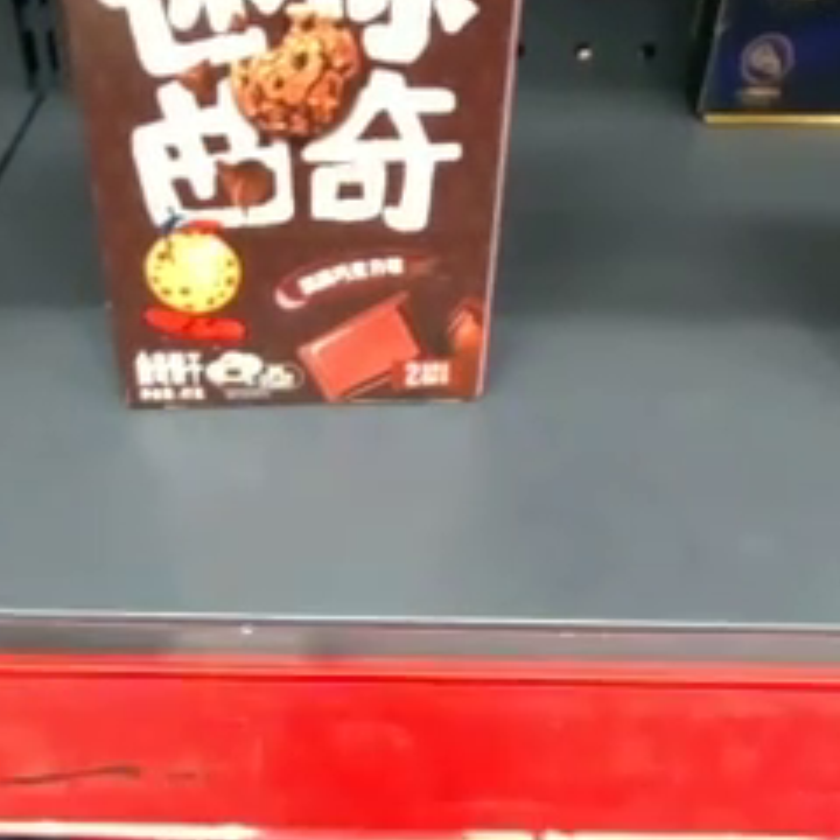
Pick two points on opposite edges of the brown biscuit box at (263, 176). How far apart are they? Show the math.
True size ≈ 8.8 cm
Edge pixels: (92, 176), (498, 176)
Size in the image = 498 - 92 = 406 px
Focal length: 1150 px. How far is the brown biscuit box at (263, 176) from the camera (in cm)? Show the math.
Depth = focal length × true size / size in the image = 1150 × 8.8 / 406 = 24.9 cm
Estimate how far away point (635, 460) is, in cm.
27.4
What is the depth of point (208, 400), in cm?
28.5
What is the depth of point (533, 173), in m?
0.39
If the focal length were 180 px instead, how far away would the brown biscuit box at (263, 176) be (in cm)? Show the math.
Depth = focal length × true size / size in the image = 180 × 8.8 / 406 = 3.9 cm
